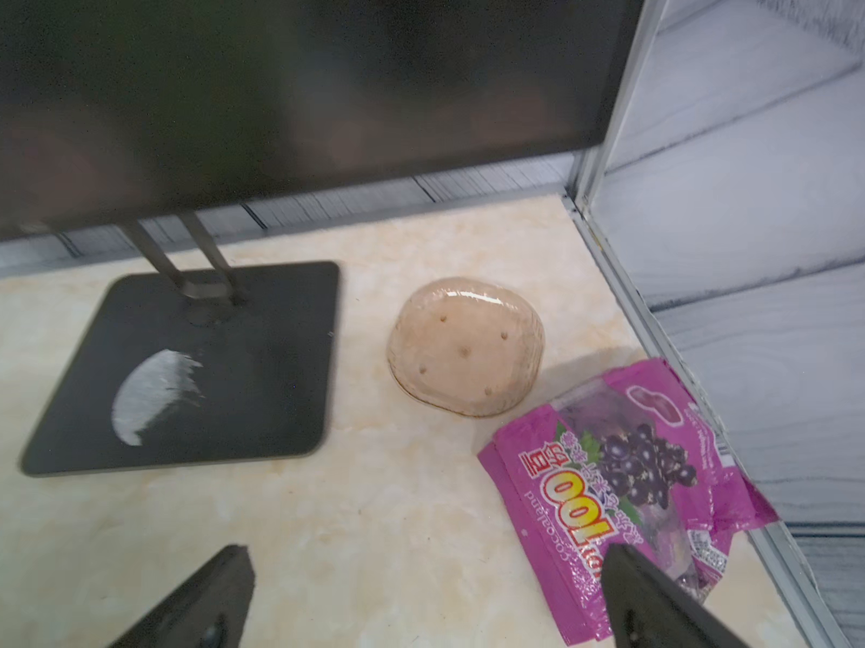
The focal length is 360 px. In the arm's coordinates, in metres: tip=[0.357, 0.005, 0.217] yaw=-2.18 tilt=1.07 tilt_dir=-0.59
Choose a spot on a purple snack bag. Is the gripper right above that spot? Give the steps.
Purple snack bag: at (619, 477)
Going straight down, the gripper lands at: (441, 583)
Error right in the picture: about 0.113 m
Error up in the picture: about 0.051 m
Picture right, in the arm's axes = (cos(yaw), sin(yaw)) = (cos(-2.18), sin(-2.18)) = (-0.572, -0.820)
Picture up, in the arm's axes = (-sin(yaw), cos(yaw)) = (0.820, -0.572)
Move = error right * picture right + error up * picture up = 0.113 * (-0.572, -0.820) + 0.051 * (0.820, -0.572) = (-0.023, -0.122) m
Goal = tip + move = (0.357, 0.005) + (-0.023, -0.122) = (0.334, -0.117) m
Length of the move = sqrt((-0.023)^2 + (-0.122)^2) = 0.124 m
Lined up (within 0.02 m)? 0.124 >= 0.02, so no
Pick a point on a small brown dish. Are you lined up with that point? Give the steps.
Small brown dish: at (465, 349)
Going straight down, the gripper lands at: (441, 583)
Error right in the picture: about 0.024 m
Error up in the picture: about 0.170 m
Picture right, in the arm's axes = (cos(yaw), sin(yaw)) = (cos(-2.18), sin(-2.18)) = (-0.572, -0.820)
Picture up, in the arm's axes = (-sin(yaw), cos(yaw)) = (0.820, -0.572)
Move = error right * picture right + error up * picture up = 0.024 * (-0.572, -0.820) + 0.170 * (0.820, -0.572) = (0.126, -0.117) m
Goal = tip + move = (0.357, 0.005) + (0.126, -0.117) = (0.483, -0.112) m
Length of the move = sqrt(0.126^2 + (-0.117)^2) = 0.172 m
Lined up (within 0.02 m)? 0.172 >= 0.02, so no
